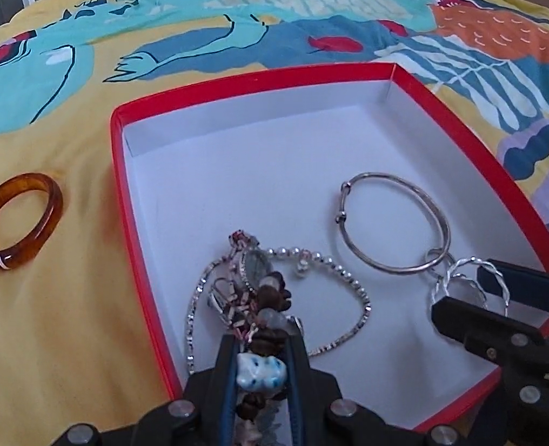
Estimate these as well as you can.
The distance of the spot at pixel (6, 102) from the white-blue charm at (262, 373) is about 39.2 centimetres.
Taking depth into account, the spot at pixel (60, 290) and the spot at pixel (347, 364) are 14.5 centimetres apart.
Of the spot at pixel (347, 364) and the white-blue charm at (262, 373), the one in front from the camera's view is the white-blue charm at (262, 373).
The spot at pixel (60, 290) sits 14.2 centimetres from the camera.
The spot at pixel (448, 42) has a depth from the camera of 39.8 centimetres.
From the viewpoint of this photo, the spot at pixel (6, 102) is 26.7 centimetres away.
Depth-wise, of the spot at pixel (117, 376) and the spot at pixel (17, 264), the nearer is the spot at pixel (117, 376).
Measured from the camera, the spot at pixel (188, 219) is 17.0 centimetres away.
